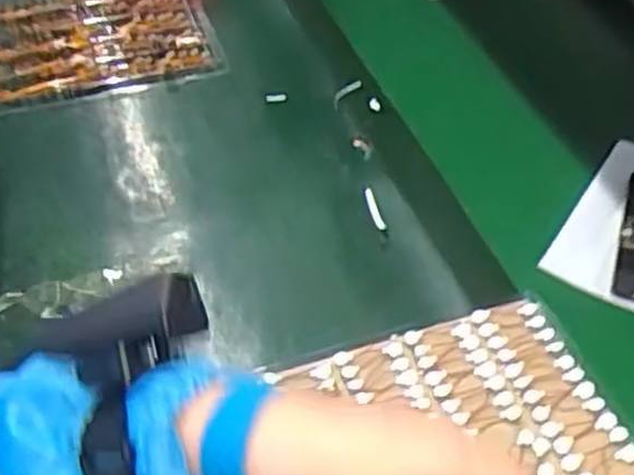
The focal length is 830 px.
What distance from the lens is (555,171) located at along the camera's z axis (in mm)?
1527

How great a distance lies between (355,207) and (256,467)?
43.4cm

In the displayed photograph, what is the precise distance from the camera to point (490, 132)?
147.7 cm

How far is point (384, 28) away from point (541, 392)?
945 millimetres

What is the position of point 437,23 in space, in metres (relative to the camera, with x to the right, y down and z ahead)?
(0.190, -0.338, 1.327)

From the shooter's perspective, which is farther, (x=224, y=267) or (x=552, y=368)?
(x=224, y=267)

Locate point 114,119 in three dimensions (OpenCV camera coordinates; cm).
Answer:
(-19.2, -11.2, 78.8)

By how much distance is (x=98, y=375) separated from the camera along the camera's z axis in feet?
1.14

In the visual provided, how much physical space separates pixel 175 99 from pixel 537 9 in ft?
2.34

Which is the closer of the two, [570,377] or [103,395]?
[103,395]

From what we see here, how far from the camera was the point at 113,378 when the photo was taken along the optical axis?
34.2 cm

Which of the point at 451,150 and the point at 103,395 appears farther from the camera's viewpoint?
the point at 451,150

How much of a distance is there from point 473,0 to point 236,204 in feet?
2.40

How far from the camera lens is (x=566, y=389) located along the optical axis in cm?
54.1

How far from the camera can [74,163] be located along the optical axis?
76.3 cm

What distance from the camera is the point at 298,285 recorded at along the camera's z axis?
0.71 meters

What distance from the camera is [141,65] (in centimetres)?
87.7

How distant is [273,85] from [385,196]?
20.3cm

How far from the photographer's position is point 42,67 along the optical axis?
2.809ft

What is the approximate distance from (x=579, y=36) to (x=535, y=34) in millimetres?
70

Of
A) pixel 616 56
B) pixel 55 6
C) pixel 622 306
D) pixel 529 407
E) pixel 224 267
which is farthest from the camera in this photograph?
pixel 616 56

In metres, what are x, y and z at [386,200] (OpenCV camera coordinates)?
(0.060, -0.032, 0.721)

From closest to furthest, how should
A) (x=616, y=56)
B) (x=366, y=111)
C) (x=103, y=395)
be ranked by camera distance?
(x=103, y=395) < (x=366, y=111) < (x=616, y=56)
